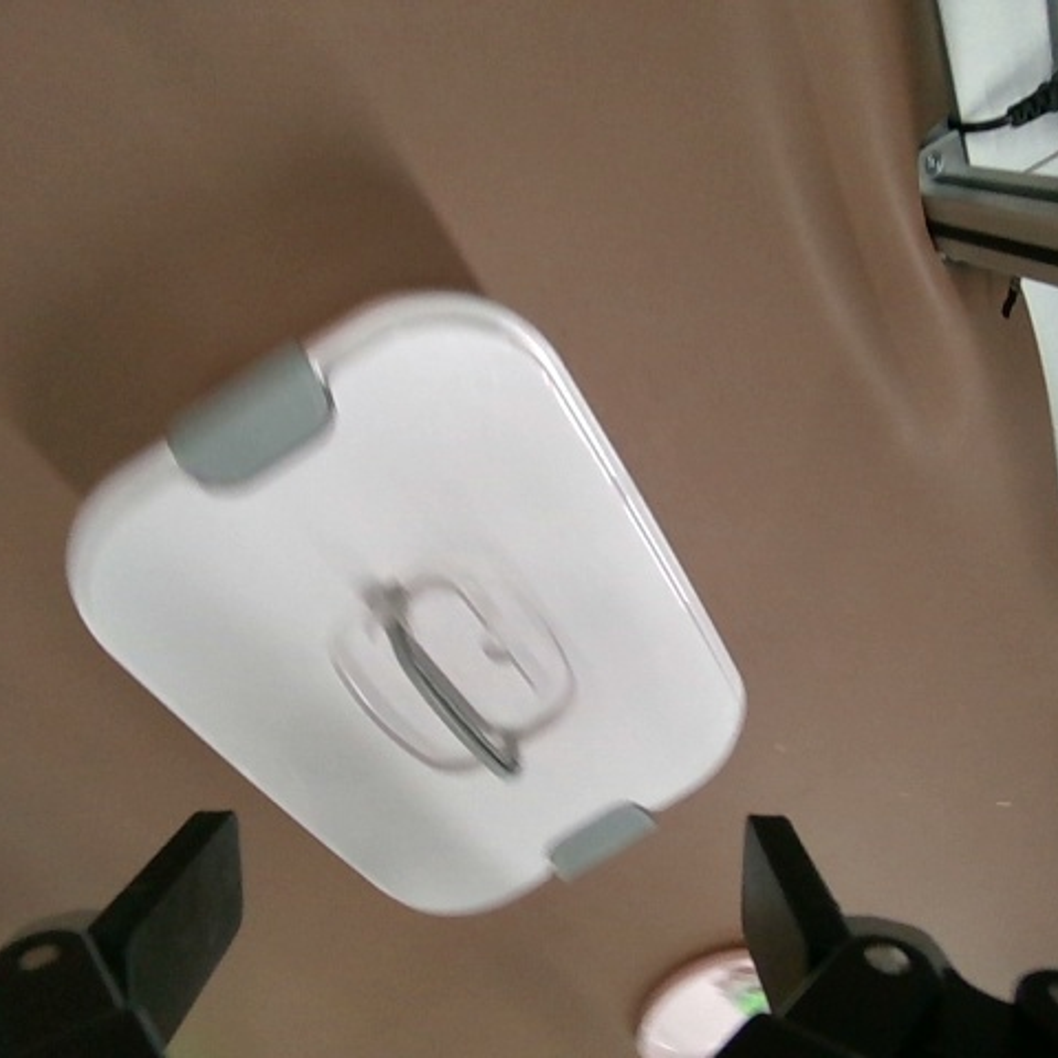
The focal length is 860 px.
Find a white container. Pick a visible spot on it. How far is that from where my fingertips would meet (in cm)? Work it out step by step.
Where the fingertips would meet: at (491, 861), depth ~ 16.4 cm
White container: at (389, 571), depth ~ 38.7 cm
Ahead = object depth - fingertip depth = 38.7 - 16.4 = 22.3 cm
Right of the fingertips ~ -6.0 cm
Down from the fingertips ~ -4.7 cm
Total distance = sqrt(ahead**2 + right**2 + down**2) = sqrt(22.3**2 + (-6.0)**2 + (-4.7)**2) = 23.6 cm
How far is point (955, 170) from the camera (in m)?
0.524
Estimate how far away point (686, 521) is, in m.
0.591
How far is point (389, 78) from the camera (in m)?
0.430
